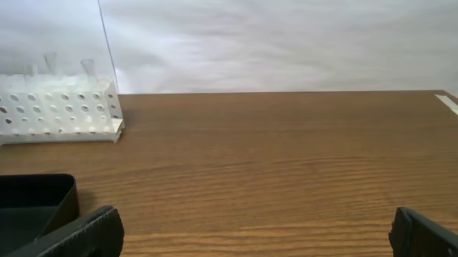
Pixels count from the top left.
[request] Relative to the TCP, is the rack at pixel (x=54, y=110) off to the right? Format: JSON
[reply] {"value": false}
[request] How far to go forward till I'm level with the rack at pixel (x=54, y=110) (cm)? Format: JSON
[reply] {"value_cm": 27.0}
